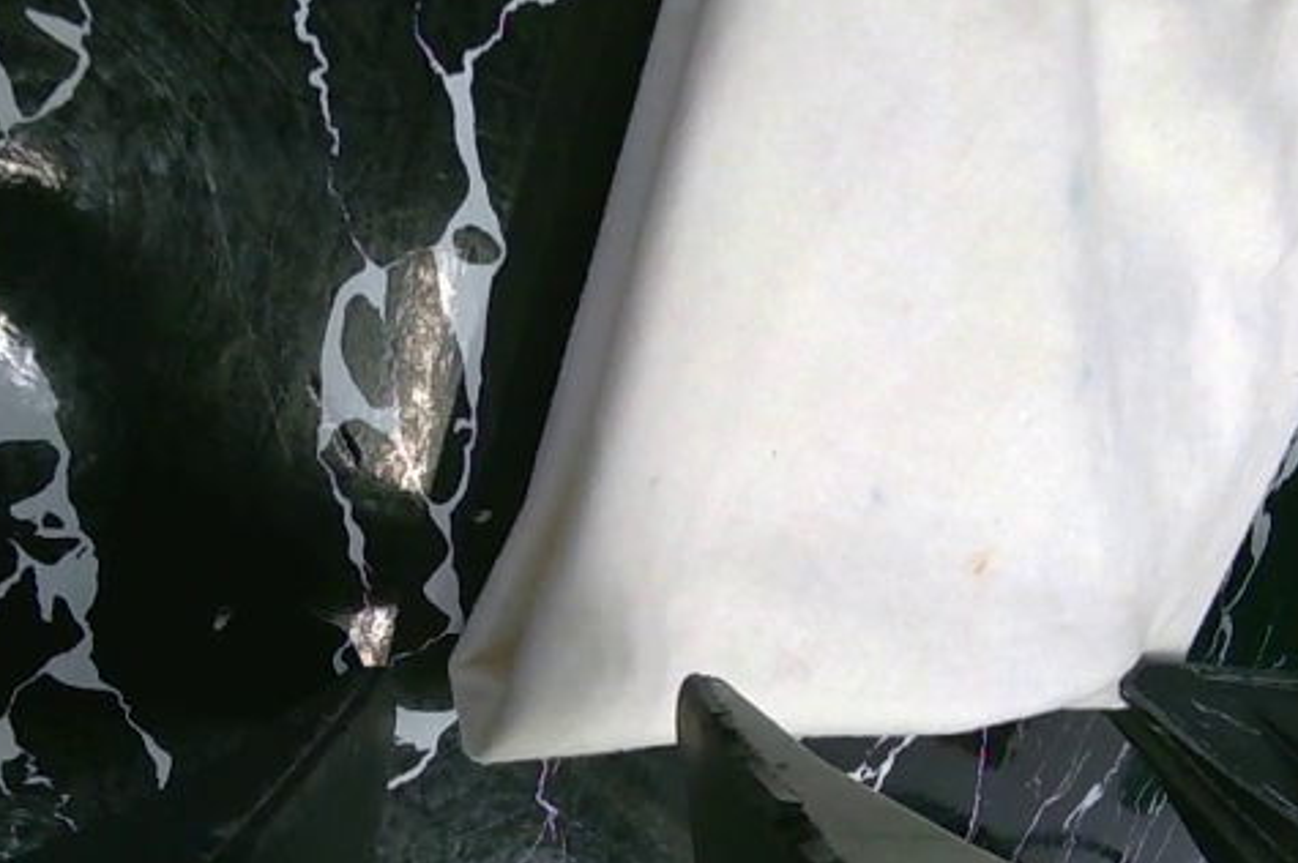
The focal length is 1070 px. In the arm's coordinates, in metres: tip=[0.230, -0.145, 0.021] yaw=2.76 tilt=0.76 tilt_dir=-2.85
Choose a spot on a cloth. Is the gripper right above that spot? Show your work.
Cloth: at (1006, 203)
Where the gripper would land: (526, 707)
Gap right in the image ≈ 0.096 m
Gap up in the image ≈ 0.063 m
Image right, in the arm's axes = (cos(yaw), sin(yaw)) = (cos(2.76), sin(2.76)) = (-0.928, 0.372)
Image up, in the arm's axes = (-sin(yaw), cos(yaw)) = (-0.372, -0.928)
Move = gap right × image right + gap up × image up = 0.096 × (-0.928, 0.372) + 0.063 × (-0.372, -0.928) = (-0.113, -0.023) m
Goal = tip + move = (0.230, -0.145) + (-0.113, -0.023) = (0.117, -0.168) m
Distance to move = √((-0.113)² + (-0.023)²) = 0.115 m
Lined up (within 0.02 m)? 0.115 ≥ 0.02, so no
